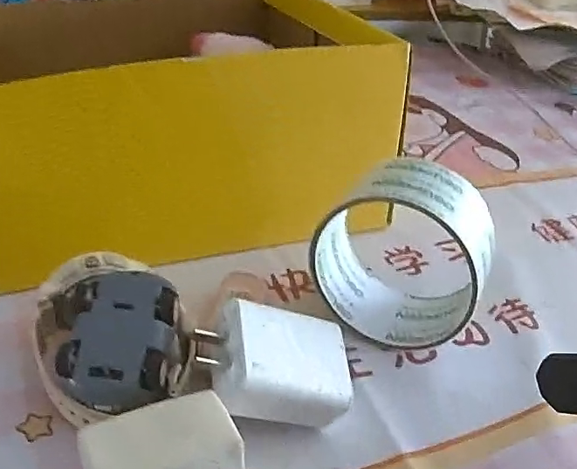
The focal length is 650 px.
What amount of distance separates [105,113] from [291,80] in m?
0.09

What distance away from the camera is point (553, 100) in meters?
0.63

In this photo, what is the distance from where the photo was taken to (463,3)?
2.067ft

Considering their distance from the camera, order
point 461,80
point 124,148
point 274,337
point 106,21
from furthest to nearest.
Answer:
point 461,80, point 106,21, point 124,148, point 274,337

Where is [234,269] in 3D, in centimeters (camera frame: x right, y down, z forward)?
(-2.8, 1.8, 34.3)

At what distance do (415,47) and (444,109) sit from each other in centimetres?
19.2

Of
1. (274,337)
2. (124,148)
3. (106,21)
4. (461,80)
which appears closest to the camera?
(274,337)

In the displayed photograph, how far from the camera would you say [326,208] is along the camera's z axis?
0.36 meters

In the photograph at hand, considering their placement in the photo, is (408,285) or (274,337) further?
(408,285)

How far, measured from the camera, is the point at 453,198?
0.891ft

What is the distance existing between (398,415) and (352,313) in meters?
0.06

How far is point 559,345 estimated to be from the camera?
0.31 metres

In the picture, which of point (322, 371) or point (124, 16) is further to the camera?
point (124, 16)

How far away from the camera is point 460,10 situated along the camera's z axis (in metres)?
0.69

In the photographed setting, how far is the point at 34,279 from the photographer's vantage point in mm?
317

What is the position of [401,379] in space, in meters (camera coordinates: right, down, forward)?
(0.052, 0.063, 0.285)

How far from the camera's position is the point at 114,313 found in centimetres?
24.5

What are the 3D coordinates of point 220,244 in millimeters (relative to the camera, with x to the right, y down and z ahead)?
(-36, 6, 350)

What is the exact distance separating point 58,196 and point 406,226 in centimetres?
20.5

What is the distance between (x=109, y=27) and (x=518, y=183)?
316mm

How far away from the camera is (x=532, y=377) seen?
11.45 inches

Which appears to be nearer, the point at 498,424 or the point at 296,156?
the point at 498,424

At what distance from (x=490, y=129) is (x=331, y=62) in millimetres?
270
